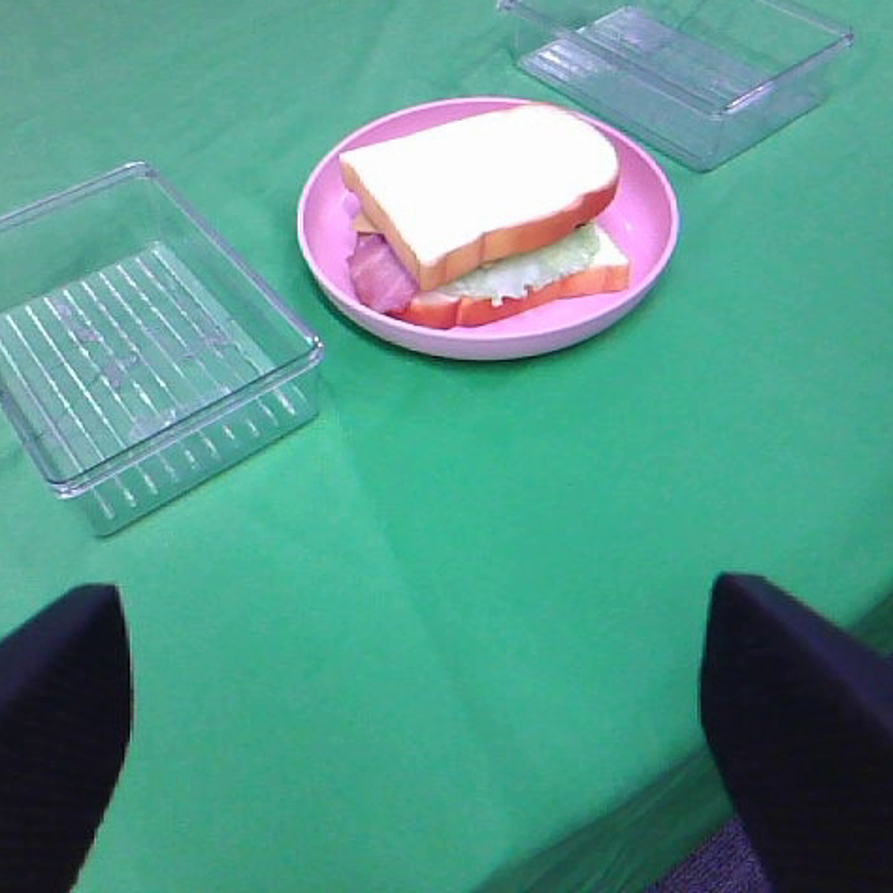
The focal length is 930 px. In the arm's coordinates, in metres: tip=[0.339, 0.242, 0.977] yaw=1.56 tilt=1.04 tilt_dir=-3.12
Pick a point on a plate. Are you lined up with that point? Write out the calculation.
Plate: at (639, 219)
Going straight down, the gripper lands: below the picture
Offset right in the picture ≈ 0.122 m
Offset up in the picture ≈ 0.357 m
Picture right, in the arm's axes = (cos(yaw), sin(yaw)) = (cos(1.56), sin(1.56)) = (0.011, 1.000)
Picture up, in the arm's axes = (-sin(yaw), cos(yaw)) = (-1.000, 0.011)
Move = offset right × picture right + offset up × picture up = 0.122 × (0.011, 1.000) + 0.357 × (-1.000, 0.011) = (-0.356, 0.126) m
Goal = tip + move = (0.339, 0.242) + (-0.356, 0.126) = (-0.017, 0.368) m
Distance to move = √((-0.356)² + 0.126²) = 0.378 m
Lined up (within 0.02 m)? 0.378 ≥ 0.02, so no
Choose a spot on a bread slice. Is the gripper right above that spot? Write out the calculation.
Bread slice: at (464, 194)
Going straight down, the gripper lands: below the picture
Offset right in the picture ≈ 0.022 m
Offset up in the picture ≈ 0.333 m
Picture right, in the arm's axes = (cos(yaw), sin(yaw)) = (cos(1.56), sin(1.56)) = (0.011, 1.000)
Picture up, in the arm's axes = (-sin(yaw), cos(yaw)) = (-1.000, 0.011)
Move = offset right × picture right + offset up × picture up = 0.022 × (0.011, 1.000) + 0.333 × (-1.000, 0.011) = (-0.333, 0.026) m
Goal = tip + move = (0.339, 0.242) + (-0.333, 0.026) = (0.006, 0.268) m
Distance to move = √((-0.333)² + 0.026²) = 0.334 m
Lined up (within 0.02 m)? 0.334 ≥ 0.02, so no
